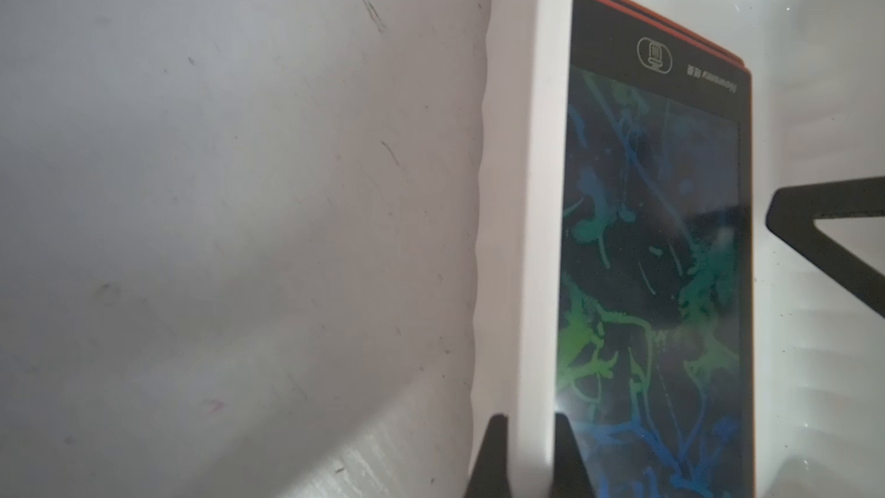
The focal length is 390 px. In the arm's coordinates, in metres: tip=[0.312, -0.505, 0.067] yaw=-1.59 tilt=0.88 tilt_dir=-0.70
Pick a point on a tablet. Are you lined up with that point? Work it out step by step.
Tablet: pixel (653, 369)
Going straight down, the gripper lands at: (441, 411)
Error right in the image ≈ 0.075 m
Error up in the image ≈ 0.007 m
Image right, in the arm's axes = (cos(yaw), sin(yaw)) = (cos(-1.59), sin(-1.59)) = (-0.019, -1.000)
Image up, in the arm's axes = (-sin(yaw), cos(yaw)) = (1.000, -0.019)
Move = error right · image right + error up · image up = 0.075 · (-0.019, -1.000) + 0.007 · (1.000, -0.019) = (0.006, -0.075) m
Goal = tip + move = (0.312, -0.505) + (0.006, -0.075) = (0.318, -0.580) m
Length of the move = √(0.006² + (-0.075)²) = 0.075 m
Lined up (within 0.02 m)? 0.075 ≥ 0.02, so no
